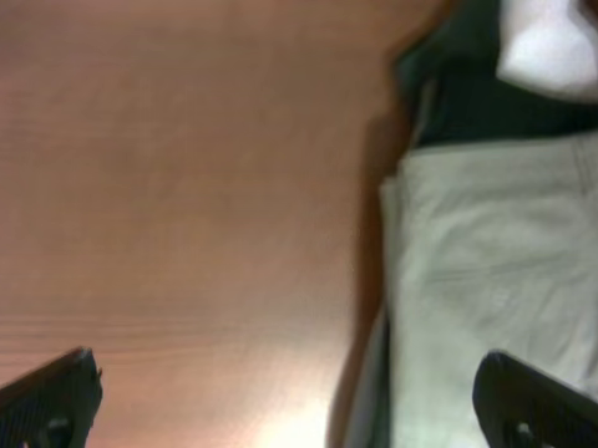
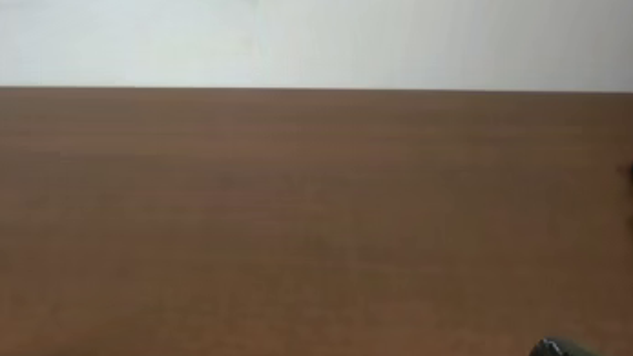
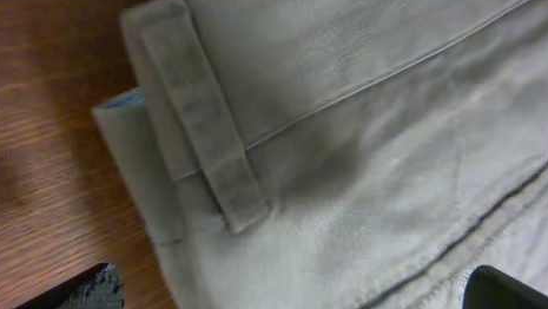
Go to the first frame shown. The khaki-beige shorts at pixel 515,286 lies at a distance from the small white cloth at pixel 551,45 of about 240 millimetres.
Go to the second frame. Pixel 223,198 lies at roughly 458 millimetres from the camera.
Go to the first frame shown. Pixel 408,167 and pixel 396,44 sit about 144 millimetres from each other.
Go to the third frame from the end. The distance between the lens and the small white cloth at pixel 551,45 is 397 millimetres.
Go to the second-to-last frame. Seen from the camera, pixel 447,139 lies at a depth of 542 millimetres.
